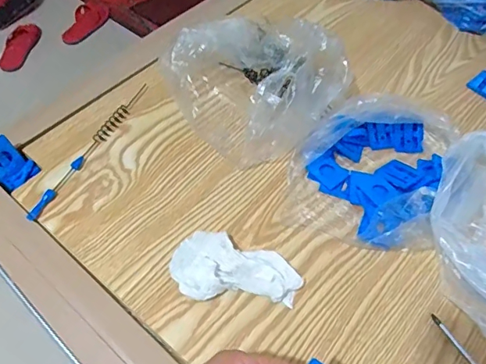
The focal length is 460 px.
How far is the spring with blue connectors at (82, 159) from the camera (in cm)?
52.3
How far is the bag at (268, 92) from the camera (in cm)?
53.7
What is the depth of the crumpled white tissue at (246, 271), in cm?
43.5
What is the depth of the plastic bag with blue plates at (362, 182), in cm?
49.9
